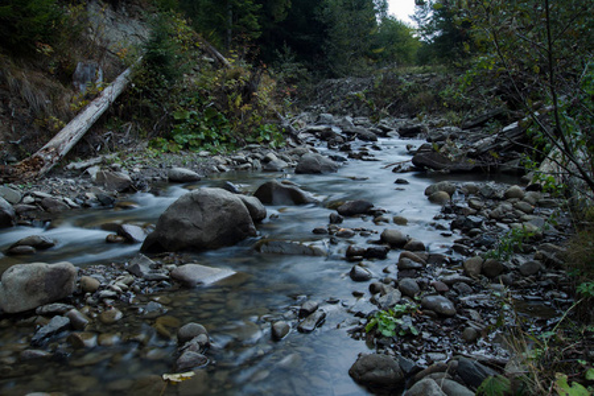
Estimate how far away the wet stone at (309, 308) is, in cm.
314.5
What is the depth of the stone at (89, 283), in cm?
345.1
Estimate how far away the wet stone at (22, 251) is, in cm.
441.0
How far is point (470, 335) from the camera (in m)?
2.67
